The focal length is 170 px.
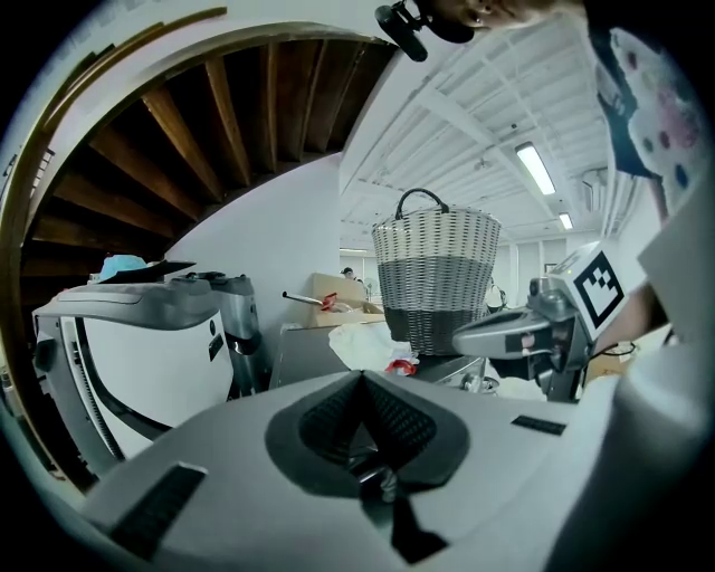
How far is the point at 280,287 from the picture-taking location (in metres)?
1.551

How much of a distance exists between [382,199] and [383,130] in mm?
1674

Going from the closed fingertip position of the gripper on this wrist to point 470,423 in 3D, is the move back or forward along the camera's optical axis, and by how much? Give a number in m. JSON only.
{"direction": "back", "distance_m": 0.065}

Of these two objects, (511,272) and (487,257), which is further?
(511,272)

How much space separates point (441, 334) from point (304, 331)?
0.542m

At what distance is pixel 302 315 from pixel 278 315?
0.772 ft

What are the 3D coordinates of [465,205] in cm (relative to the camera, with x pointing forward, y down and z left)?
(294.9, -163.6, -222.2)

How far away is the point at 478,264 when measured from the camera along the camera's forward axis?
1.359 ft

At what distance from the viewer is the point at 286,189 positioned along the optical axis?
148.1 cm

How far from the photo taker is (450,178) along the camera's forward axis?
7.097 feet

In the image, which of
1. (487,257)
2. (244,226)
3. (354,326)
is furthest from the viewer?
(244,226)

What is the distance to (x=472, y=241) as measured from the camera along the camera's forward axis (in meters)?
0.394

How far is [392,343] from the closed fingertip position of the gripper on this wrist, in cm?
40.7

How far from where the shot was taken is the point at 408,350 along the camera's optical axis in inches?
18.04

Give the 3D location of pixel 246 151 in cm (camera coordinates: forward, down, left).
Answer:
(99.4, -107.4, 90.5)

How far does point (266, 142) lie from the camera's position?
0.946 meters

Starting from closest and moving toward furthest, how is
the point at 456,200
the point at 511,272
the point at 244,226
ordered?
the point at 244,226, the point at 456,200, the point at 511,272

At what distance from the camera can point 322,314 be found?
1022mm

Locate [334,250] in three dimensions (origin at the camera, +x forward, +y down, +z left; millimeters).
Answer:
(1786, -357, 255)

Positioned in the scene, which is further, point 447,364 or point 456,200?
point 456,200

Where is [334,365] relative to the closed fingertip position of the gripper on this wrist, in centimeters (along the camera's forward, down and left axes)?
(30.4, 16.4, 7.0)

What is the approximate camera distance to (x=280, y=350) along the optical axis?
49.7 centimetres

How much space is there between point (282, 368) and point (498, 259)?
21.227ft

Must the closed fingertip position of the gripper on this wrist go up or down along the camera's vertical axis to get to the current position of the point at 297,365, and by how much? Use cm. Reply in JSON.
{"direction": "down", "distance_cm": 16.7}

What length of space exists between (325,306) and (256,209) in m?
1.185

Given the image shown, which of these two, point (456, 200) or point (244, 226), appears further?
point (456, 200)

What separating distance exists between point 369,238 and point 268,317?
378.2cm
